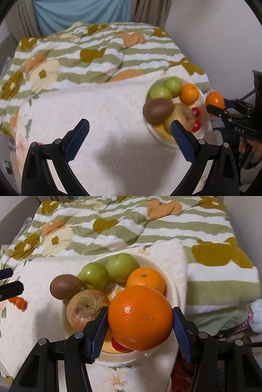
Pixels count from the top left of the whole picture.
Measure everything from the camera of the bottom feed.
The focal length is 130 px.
Q1. Which lies at the greater depth: the plate at column 173, row 285 or the blemished apple at column 86, row 307?
a) the plate
b) the blemished apple
A1. a

Q2. Tell me how wide the large orange at column 140, row 317 is.
a) 110 mm
b) 76 mm
c) 53 mm
d) 159 mm
A2. c

Q3. Which is nearest the camera out of the large orange at column 140, row 317 and the kiwi at column 65, row 286?
a) the large orange
b) the kiwi
A3. a

